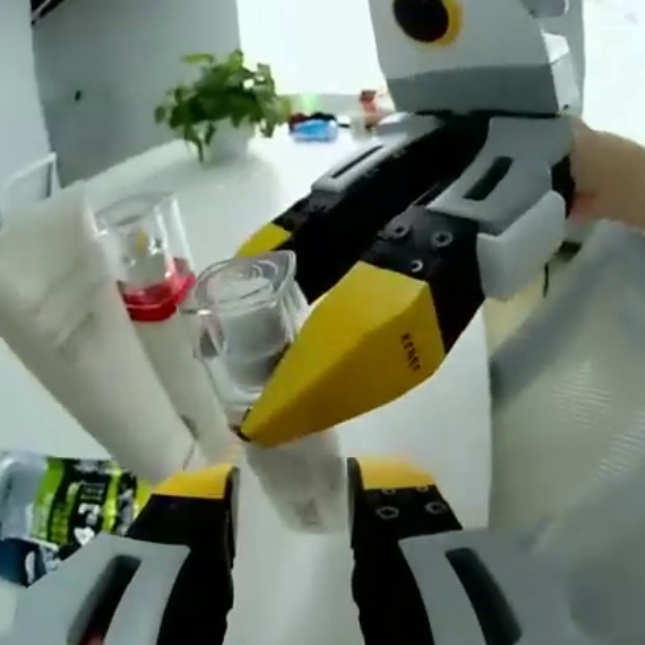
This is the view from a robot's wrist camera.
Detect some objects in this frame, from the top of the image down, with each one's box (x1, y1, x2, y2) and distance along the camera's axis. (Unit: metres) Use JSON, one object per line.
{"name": "green potted plant", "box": [155, 50, 290, 161], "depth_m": 0.767}
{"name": "blue package", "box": [292, 120, 339, 142], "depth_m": 1.040}

